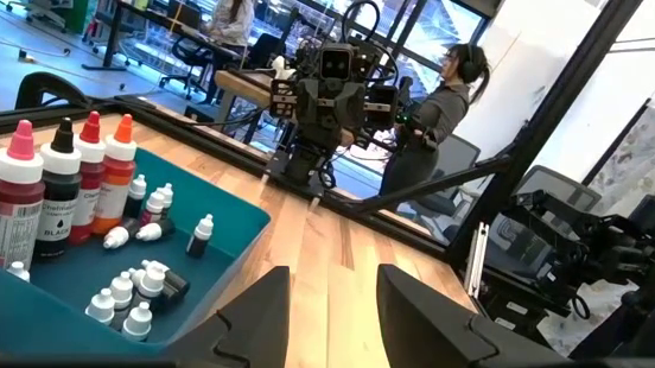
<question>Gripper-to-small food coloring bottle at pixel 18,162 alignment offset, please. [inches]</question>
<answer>7.8in to the left, 0.2in up</answer>
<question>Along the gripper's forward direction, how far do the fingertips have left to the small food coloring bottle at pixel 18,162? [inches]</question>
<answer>approximately 5.9in</answer>
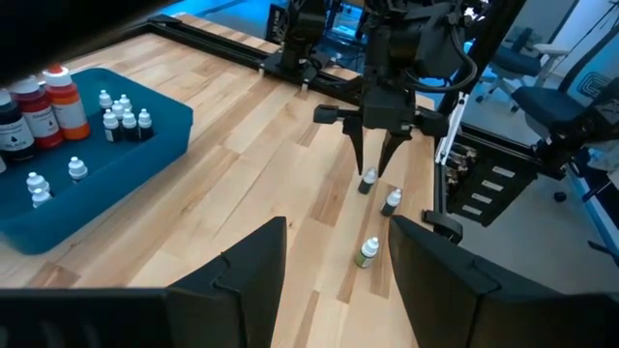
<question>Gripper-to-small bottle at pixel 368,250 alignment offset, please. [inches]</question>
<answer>2.3in to the right, 6.1in down</answer>
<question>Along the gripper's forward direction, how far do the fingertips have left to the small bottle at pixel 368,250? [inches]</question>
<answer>approximately 8.9in</answer>
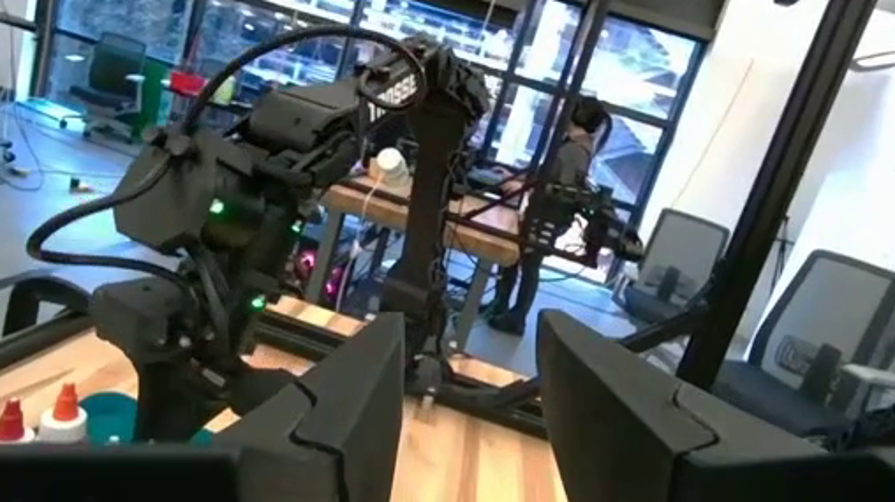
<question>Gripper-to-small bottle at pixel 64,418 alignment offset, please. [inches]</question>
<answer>9.9in to the left, 7.3in down</answer>
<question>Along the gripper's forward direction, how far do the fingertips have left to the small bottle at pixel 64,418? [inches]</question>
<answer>approximately 8.5in</answer>
